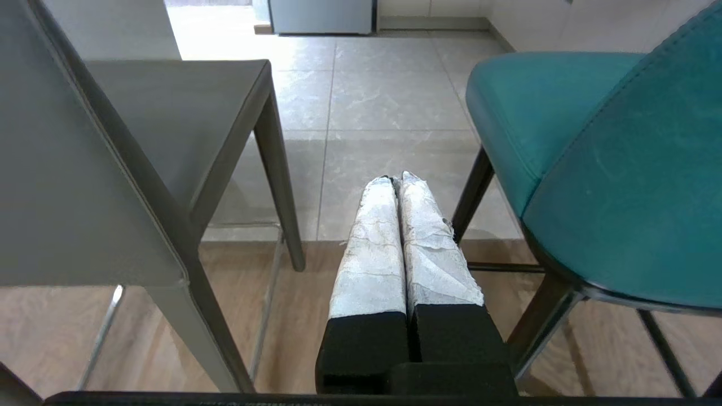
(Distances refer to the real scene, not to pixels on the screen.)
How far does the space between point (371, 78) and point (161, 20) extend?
100.4cm

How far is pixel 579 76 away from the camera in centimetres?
45.9

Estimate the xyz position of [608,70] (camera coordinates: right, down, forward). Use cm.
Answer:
(32.5, -17.9, 47.2)

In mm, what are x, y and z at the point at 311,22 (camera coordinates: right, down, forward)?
(-315, -1159, 2287)

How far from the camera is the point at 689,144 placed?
0.645 feet

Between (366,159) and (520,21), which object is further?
(520,21)

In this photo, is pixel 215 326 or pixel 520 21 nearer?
pixel 215 326

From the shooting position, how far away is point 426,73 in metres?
1.938

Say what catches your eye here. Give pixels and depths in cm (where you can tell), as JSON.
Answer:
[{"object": "grey stool", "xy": [141, 147]}, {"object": "teal stool", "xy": [592, 170], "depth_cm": 25.5}]

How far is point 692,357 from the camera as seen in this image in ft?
2.701

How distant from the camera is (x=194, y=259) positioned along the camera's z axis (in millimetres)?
340

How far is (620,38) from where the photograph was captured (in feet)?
3.792

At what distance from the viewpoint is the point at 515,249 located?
41.62 inches

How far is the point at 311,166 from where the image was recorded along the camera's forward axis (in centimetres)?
133.7

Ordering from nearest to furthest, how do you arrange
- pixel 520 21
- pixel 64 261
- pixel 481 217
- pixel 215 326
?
1. pixel 64 261
2. pixel 215 326
3. pixel 481 217
4. pixel 520 21

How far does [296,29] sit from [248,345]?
206.9cm

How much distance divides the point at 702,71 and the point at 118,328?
42.68 inches

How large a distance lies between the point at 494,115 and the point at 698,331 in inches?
34.81
